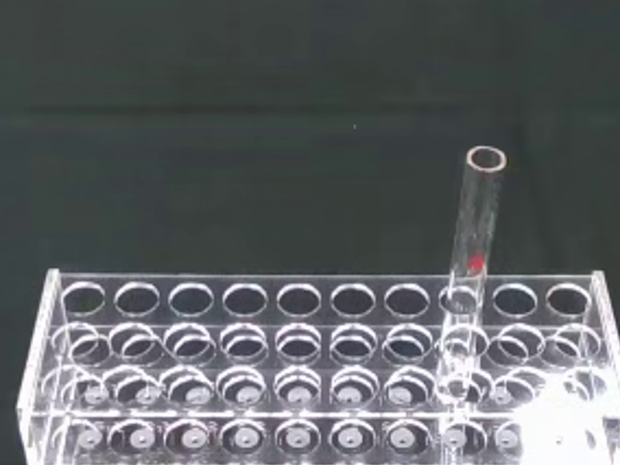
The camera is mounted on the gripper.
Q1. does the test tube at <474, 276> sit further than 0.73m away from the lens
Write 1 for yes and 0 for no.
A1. 0

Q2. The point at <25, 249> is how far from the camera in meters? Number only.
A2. 0.709

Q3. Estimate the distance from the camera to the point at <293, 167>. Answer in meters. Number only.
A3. 0.759

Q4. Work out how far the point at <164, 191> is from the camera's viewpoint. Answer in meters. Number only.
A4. 0.743

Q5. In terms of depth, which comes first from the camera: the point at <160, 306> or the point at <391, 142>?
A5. point at <160, 306>

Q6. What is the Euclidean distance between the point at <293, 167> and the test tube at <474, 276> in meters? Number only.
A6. 0.212

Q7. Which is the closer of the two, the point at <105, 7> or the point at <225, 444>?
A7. point at <225, 444>

